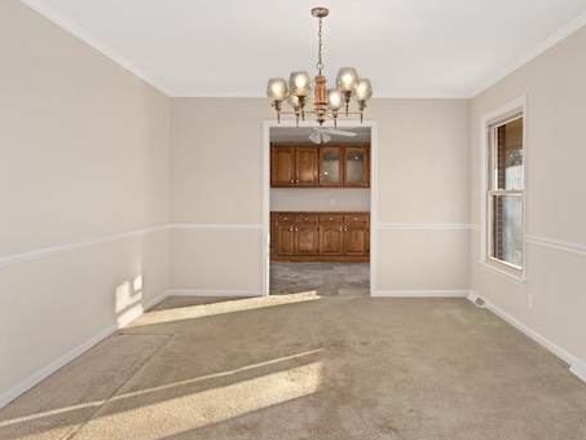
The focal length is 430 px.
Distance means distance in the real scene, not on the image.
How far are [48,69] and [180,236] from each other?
2.81 m

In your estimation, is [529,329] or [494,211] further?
[494,211]

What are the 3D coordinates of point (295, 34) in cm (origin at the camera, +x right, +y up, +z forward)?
(3, 147, 338)

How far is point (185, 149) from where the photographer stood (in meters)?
5.50

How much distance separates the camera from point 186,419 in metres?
2.56

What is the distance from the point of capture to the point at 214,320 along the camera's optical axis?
450 centimetres

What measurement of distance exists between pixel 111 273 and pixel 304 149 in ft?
16.8

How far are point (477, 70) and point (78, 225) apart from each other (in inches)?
155

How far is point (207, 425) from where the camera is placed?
98.5 inches

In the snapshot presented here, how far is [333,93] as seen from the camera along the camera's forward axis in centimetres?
316

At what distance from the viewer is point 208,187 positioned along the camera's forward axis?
5.52 m

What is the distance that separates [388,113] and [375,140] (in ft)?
1.25

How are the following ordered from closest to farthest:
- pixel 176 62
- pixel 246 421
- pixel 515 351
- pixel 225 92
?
pixel 246 421
pixel 515 351
pixel 176 62
pixel 225 92

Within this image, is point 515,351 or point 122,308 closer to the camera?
point 515,351

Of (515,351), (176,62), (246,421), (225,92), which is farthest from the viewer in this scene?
(225,92)

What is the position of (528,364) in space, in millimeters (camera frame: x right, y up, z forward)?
(1775, -1082, 3213)

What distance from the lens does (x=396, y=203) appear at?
5.38m

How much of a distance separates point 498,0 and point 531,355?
2658 millimetres

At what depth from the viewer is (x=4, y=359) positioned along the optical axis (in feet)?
9.01

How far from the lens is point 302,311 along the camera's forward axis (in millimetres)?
4823

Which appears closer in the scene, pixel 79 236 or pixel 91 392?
pixel 91 392

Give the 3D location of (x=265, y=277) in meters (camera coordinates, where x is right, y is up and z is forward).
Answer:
(-0.33, -0.72, 5.55)

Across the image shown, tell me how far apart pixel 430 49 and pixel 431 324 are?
2.59 m
